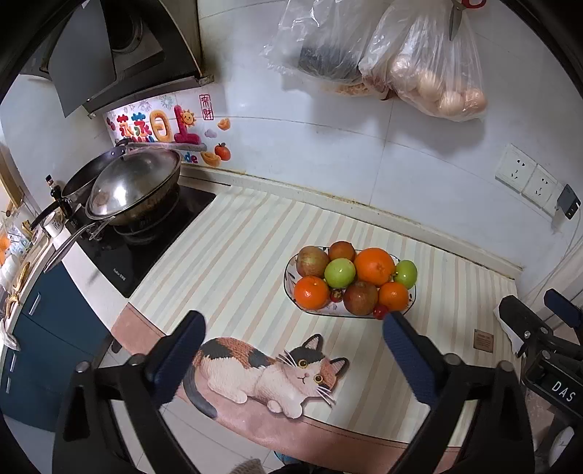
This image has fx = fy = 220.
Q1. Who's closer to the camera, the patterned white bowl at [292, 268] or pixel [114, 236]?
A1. The patterned white bowl at [292, 268], I think.

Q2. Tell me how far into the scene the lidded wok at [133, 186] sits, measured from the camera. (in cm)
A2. It's roughly 43 centimeters from the lens.

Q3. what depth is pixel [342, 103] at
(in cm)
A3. Looks like 38 centimeters.

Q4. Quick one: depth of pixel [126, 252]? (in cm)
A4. Roughly 51 centimeters.

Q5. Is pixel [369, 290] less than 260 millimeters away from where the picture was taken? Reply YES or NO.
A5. NO.

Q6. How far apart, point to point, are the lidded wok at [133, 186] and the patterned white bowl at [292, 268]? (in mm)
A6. roughly 430 millimeters

